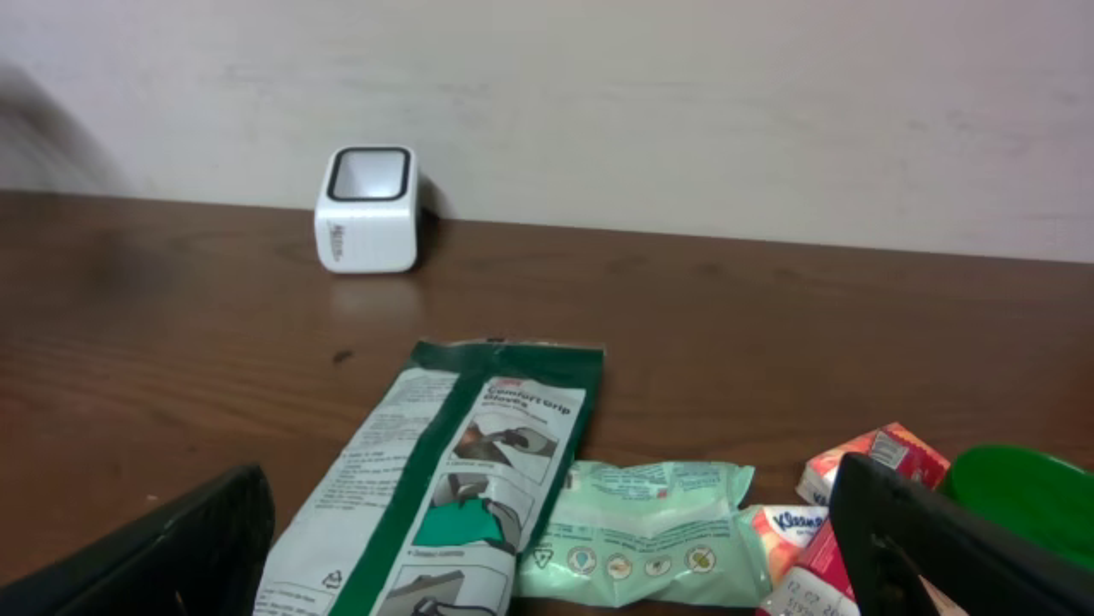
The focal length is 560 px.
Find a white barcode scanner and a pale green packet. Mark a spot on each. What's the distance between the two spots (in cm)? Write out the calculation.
White barcode scanner: pixel (366, 206), depth ≈ 49.0 cm
Pale green packet: pixel (643, 539), depth ≈ 25.9 cm
Offset in the image plane ≈ 28.3 cm
Depth offset = 49.0 - 25.9 = 23.1 cm
Straight-line distance = √(offset in the image plane² + depth offset²) = √(28.3² + 23.1²) = 36.5 cm
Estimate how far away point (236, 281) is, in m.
0.495
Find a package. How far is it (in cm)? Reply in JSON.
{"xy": [416, 524], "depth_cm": 25.3}
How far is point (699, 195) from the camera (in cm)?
58.8
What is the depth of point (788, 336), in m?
0.447
